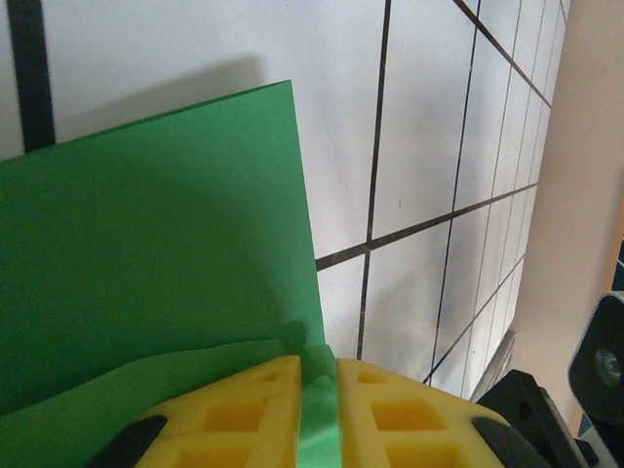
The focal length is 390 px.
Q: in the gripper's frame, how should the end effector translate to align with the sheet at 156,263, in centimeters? 2.9 left, 3.8 up
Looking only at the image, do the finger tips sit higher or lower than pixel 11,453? higher
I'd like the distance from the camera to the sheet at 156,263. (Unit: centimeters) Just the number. 6.8
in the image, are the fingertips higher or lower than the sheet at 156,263 lower
